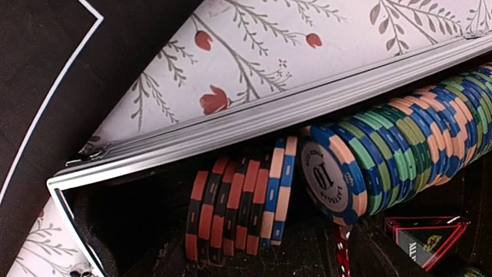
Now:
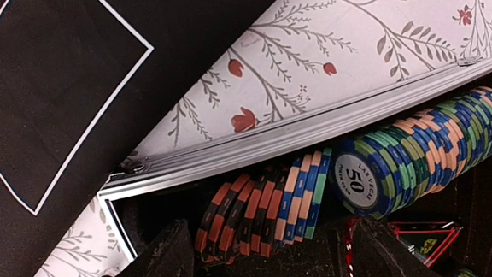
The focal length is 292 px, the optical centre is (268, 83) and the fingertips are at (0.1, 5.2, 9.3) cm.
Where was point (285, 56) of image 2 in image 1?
[261, 26]
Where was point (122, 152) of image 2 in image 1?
[78, 137]
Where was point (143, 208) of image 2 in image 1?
[95, 198]
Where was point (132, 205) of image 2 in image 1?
[85, 195]
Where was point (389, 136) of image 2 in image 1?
[383, 117]
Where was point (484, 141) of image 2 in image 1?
out of view
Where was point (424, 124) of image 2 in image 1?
[425, 103]
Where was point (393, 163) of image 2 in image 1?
[387, 149]
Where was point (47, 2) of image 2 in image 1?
out of view
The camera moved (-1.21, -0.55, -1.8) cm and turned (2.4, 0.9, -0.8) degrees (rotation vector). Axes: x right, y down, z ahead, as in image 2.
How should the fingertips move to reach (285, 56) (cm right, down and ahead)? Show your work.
In image 1: (261, 26)
Lens distortion: small
Without the rotation = (261, 26) rotated by (-2.4, -0.9, 0.8) degrees = (257, 38)
Parallax in x = 257 - 285 = -28 px
Pixels from centre = 257 - 268 = -11 px
Depth = (focal length * move right - pixels from centre * move ahead) / parallax = (292 * (-1.21) - (-11) * (-1.8)) / (-28) = (-353.32 - 19.8) / (-28) = -373.12 / (-28) = 13.3 cm
Right of the camera = (x - centre x) * depth / focal length = (285 - 268) * 13.3 / 292 = 0.8 cm
Down from the camera = (y - centre y) * depth / focal length = (56 - 83) * 13.3 / 292 = -1.2 cm
From the fingertips = (right, down, depth) - fingertips = (0.8, -1.2, 13.3) - (0.1, 5.2, 9.3) = (0.7, -6.4, 4.0) cm
Is that point where the fingertips would close? no
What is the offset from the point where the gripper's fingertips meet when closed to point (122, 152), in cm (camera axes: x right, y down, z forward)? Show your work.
In image 1: (78, 137)
Lens distortion: too large to triangulate
Depth ≈ 10.5 cm
Right of the camera ≈ -5.9 cm
Down from the camera ≈ 2.8 cm
From the fingertips = (right, down, depth) - fingertips = (-5.9, 2.8, 10.5) - (0.1, 5.2, 9.3) = (-6.0, -2.4, 1.2) cm
Is that point where the fingertips would close? no
